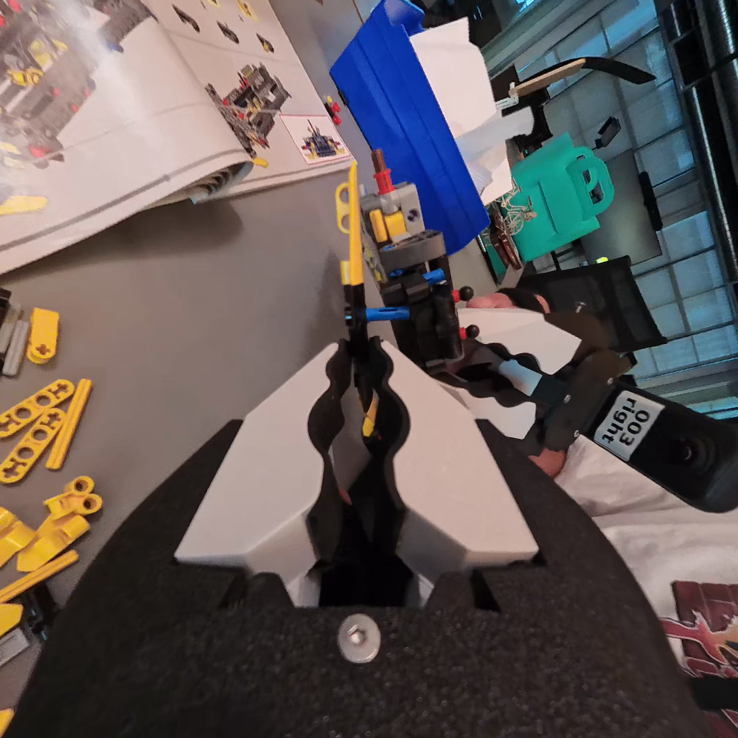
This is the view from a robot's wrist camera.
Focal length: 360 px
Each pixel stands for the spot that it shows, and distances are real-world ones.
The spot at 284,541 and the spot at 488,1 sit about 7256 millimetres from each other.
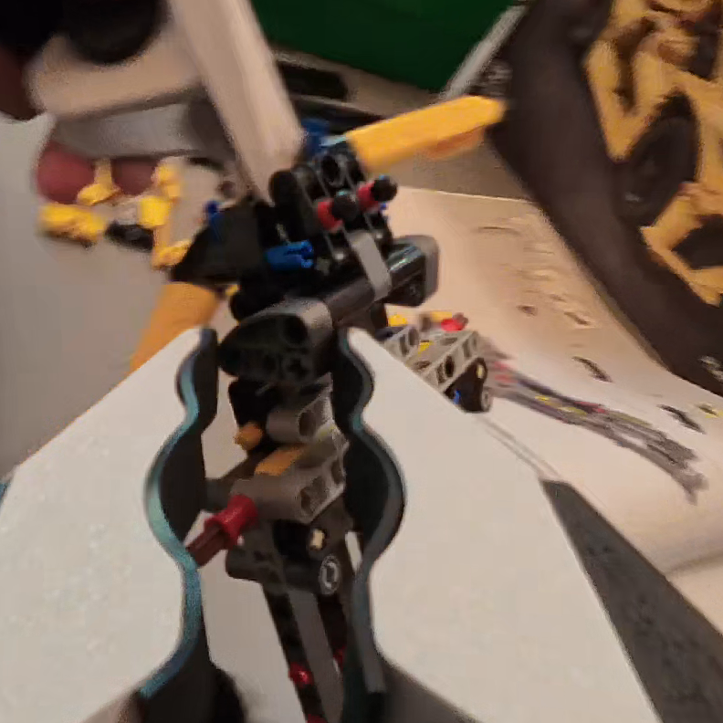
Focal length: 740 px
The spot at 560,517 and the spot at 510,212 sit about 479 millimetres from each other.
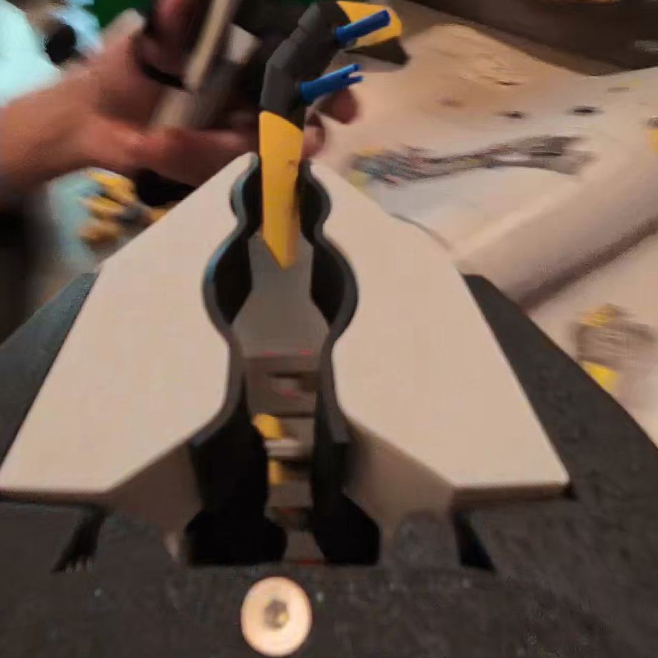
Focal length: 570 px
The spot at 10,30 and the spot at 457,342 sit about 898 millimetres from each other.
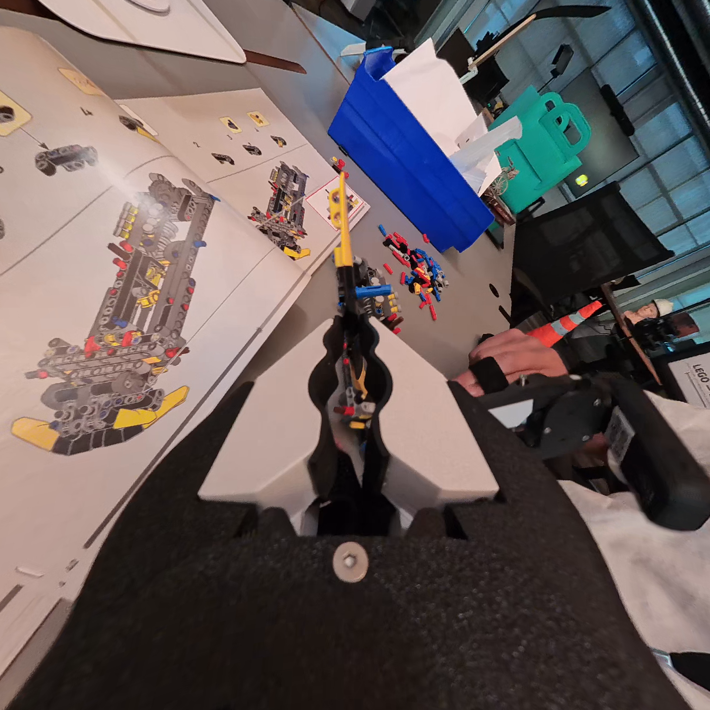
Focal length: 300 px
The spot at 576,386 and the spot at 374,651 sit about 252 millimetres from each other.
